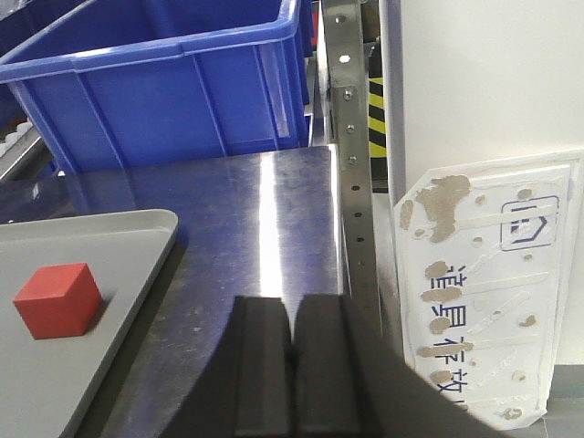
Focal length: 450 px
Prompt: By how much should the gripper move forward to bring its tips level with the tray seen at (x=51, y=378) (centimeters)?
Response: 12.4 centimeters

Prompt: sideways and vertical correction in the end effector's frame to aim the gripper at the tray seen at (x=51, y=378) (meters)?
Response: left 0.148 meters, then down 0.134 meters

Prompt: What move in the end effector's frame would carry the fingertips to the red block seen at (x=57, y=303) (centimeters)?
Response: left 15.0 centimeters, then down 9.8 centimeters, then forward 15.3 centimeters

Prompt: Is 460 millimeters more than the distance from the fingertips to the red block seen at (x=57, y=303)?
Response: yes

